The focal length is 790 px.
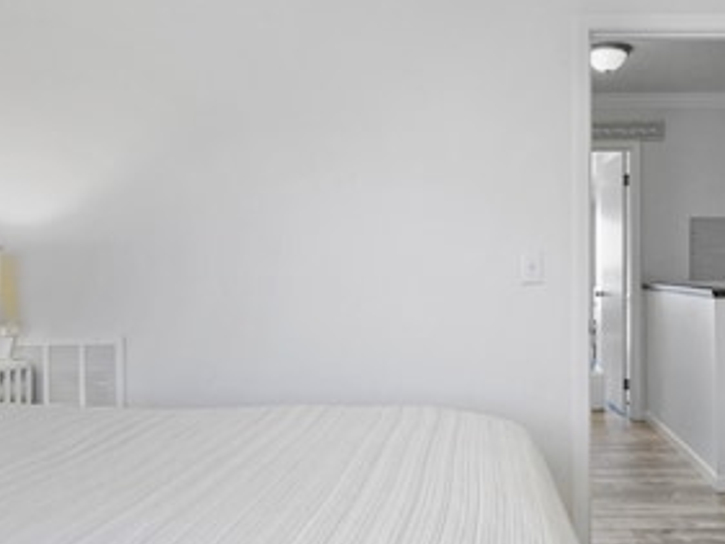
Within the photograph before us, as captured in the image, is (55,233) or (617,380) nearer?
(55,233)

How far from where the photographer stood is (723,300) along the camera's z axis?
4.10 m

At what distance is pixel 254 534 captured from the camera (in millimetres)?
1172

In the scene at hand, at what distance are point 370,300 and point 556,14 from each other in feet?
4.23

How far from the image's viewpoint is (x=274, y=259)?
121 inches

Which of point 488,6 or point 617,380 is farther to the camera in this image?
point 617,380

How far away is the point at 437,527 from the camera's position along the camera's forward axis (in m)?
1.17

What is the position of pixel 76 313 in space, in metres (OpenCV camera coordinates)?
(-1.07, 0.16, 3.23)

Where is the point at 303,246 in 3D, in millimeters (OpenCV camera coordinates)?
(-206, -98, 3064)

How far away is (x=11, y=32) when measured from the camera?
3.25 meters

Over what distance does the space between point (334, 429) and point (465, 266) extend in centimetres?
118

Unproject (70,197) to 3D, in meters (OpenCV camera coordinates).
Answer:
(-1.08, -0.28, 3.22)

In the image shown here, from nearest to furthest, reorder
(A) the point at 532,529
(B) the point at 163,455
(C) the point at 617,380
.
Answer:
(A) the point at 532,529, (B) the point at 163,455, (C) the point at 617,380

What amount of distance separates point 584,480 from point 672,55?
3.01 m

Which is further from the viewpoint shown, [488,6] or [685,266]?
[685,266]

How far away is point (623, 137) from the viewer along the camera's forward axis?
19.3 ft

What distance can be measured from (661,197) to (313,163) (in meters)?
3.79

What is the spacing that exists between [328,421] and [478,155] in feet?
4.35

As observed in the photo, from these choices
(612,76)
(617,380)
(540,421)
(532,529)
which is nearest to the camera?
(532,529)

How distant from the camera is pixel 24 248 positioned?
3.26 metres

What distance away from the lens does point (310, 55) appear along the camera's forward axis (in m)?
3.06

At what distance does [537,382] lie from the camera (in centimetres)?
289

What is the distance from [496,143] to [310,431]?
1475 mm
